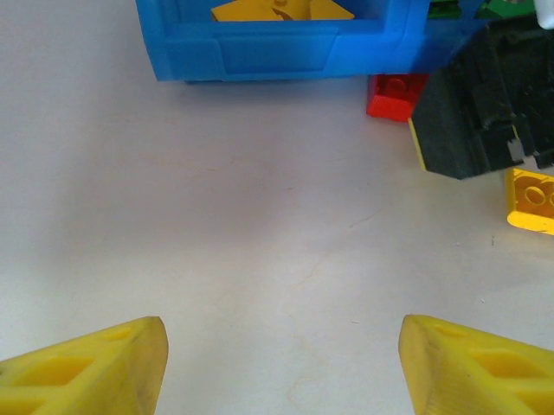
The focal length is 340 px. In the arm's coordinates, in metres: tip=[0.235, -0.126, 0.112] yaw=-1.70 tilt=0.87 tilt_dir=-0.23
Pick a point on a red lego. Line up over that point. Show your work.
Red lego: pixel (393, 95)
Where the gripper would land: (263, 345)
Error right in the image ≈ 0.087 m
Error up in the image ≈ 0.155 m
Image right, in the arm's axes = (cos(yaw), sin(yaw)) = (cos(-1.70), sin(-1.70)) = (-0.129, -0.992)
Image up, in the arm's axes = (-sin(yaw), cos(yaw)) = (0.992, -0.129)
Move = error right × image right + error up × image up = 0.087 × (-0.129, -0.992) + 0.155 × (0.992, -0.129) = (0.143, -0.106) m
Goal = tip + move = (0.235, -0.126) + (0.143, -0.106) = (0.378, -0.232) m
Distance to move = √(0.143² + (-0.106)²) = 0.178 m
Lined up before moving (within 0.02 m)? 0.178 ≥ 0.02, so no
